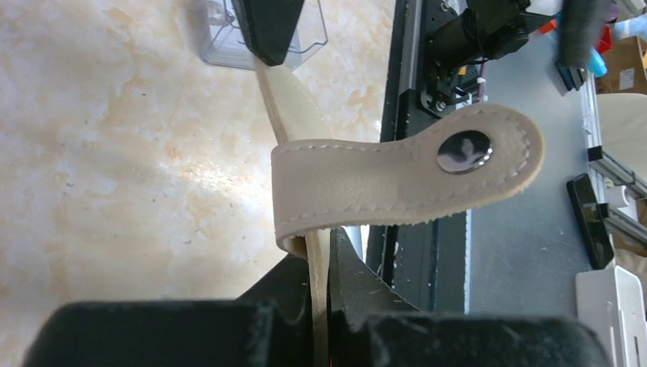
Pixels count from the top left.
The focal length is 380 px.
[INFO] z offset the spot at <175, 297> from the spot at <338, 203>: 8 in.
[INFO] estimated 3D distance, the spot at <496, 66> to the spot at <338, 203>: 26 in.
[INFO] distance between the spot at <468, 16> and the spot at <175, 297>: 18 in.
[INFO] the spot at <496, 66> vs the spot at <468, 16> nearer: The spot at <468, 16>.
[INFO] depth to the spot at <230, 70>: 13 in.
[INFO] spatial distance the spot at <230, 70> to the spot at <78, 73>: 5 in.
